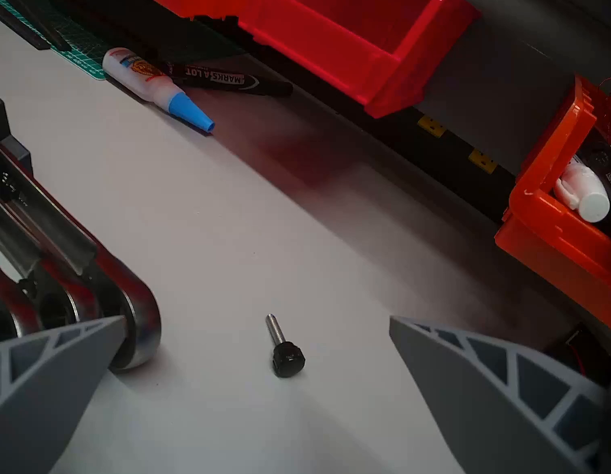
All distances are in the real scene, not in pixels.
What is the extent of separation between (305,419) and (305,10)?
0.653 ft

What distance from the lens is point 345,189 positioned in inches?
13.10

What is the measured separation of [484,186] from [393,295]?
22.8cm

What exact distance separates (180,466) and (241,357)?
0.054m

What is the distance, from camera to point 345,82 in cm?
20.5

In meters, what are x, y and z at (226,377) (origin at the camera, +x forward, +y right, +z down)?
(0.165, -0.033, 0.060)

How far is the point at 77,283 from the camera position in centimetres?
12.9

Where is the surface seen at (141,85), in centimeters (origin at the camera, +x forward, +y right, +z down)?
(28.3, -12.5, -11.7)

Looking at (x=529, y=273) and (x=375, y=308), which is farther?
(x=529, y=273)

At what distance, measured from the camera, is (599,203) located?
15.1cm

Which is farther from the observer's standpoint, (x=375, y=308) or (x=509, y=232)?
(x=375, y=308)

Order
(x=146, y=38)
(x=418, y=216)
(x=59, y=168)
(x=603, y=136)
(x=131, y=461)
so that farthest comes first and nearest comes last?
(x=146, y=38), (x=418, y=216), (x=603, y=136), (x=59, y=168), (x=131, y=461)

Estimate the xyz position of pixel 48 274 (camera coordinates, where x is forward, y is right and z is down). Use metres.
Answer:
(0.128, -0.091, 0.014)

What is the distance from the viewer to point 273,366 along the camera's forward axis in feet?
0.590

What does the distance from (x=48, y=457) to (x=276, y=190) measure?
23.1 centimetres

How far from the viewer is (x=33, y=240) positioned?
5.55 inches

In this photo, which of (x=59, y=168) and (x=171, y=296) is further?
(x=59, y=168)

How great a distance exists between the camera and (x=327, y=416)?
17.4 cm

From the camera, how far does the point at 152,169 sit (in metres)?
0.241

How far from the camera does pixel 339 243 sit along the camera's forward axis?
273mm

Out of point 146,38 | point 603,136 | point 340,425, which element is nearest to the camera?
point 340,425

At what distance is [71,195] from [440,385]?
19.5cm

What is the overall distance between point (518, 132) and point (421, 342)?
0.257m
